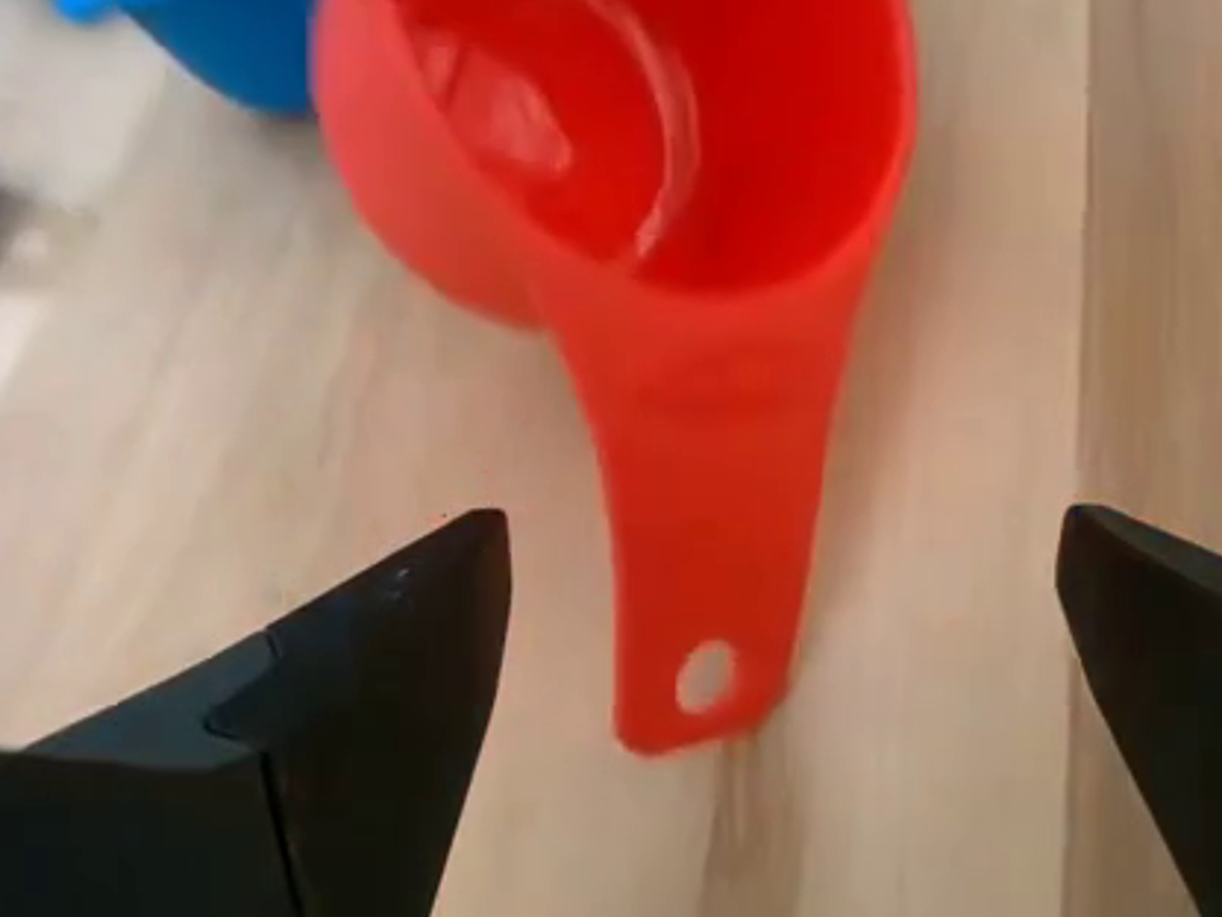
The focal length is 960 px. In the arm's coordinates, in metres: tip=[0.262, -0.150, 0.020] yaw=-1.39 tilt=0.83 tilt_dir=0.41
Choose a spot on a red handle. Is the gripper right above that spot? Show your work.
Red handle: at (697, 506)
Going straight down, the gripper lands at: (818, 630)
Offset right in the picture ≈ -0.013 m
Offset up in the picture ≈ 0.013 m
Picture right, in the arm's axes = (cos(yaw), sin(yaw)) = (cos(-1.39), sin(-1.39)) = (0.180, -0.984)
Picture up, in the arm's axes = (-sin(yaw), cos(yaw)) = (0.984, 0.180)
Move = offset right × picture right + offset up × picture up = -0.013 × (0.180, -0.984) + 0.013 × (0.984, 0.180) = (0.010, 0.015) m
Goal = tip + move = (0.262, -0.150) + (0.010, 0.015) = (0.272, -0.135) m
Distance to move = √(0.010² + 0.015²) = 0.018 m
Lined up (within 0.02 m)? 0.018 < 0.02, so yes
